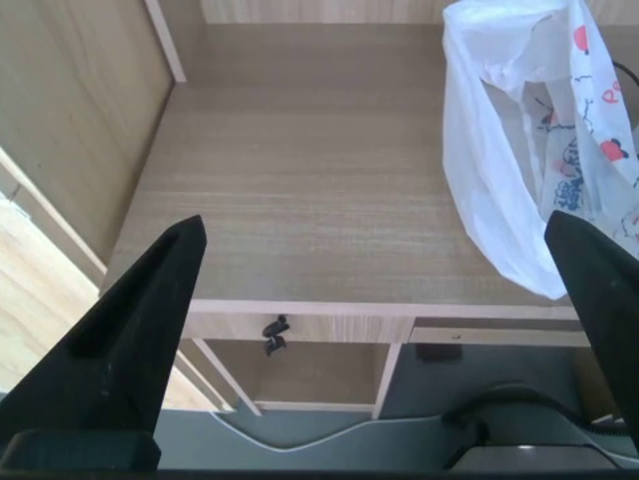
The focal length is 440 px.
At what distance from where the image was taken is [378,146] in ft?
1.732

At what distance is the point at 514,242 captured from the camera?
13.92 inches

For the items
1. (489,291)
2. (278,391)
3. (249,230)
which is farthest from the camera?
(278,391)

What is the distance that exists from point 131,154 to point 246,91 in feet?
0.572

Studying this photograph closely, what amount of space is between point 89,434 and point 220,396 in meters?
0.922

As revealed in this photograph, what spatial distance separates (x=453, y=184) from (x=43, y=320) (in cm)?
52.3

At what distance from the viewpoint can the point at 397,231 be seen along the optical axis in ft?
1.500

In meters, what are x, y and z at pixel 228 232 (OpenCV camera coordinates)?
(-0.095, -0.007, 0.461)

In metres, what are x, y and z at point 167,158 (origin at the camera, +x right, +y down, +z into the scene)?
(-0.179, -0.095, 0.522)

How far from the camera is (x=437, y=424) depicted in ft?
3.302

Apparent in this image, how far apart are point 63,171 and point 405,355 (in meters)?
0.899

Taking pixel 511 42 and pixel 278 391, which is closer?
pixel 511 42

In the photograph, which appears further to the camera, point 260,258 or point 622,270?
point 260,258

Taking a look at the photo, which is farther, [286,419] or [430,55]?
[286,419]

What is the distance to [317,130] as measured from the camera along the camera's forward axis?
0.545m

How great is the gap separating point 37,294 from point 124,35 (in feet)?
0.977

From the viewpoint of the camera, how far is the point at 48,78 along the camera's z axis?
14.69 inches

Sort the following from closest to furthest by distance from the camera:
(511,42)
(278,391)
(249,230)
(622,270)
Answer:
(622,270) < (249,230) < (511,42) < (278,391)

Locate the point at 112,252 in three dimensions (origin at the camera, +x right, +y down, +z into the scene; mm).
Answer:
(-222, 14, 477)

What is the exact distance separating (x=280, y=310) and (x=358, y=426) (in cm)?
70.2

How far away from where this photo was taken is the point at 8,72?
0.333 m

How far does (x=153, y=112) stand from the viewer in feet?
1.805

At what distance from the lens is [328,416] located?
102.3 cm
